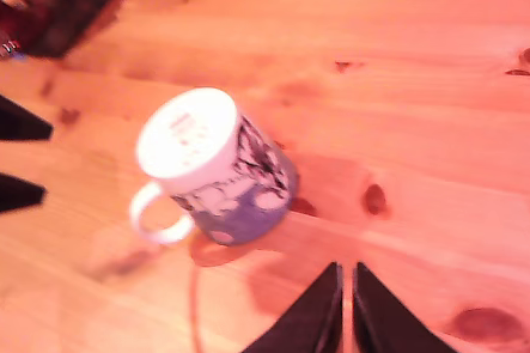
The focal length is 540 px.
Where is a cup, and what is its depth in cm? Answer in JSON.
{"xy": [203, 153], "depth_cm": 33.2}
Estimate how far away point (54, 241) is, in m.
0.458
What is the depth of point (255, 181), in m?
0.356
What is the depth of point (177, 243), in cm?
40.9
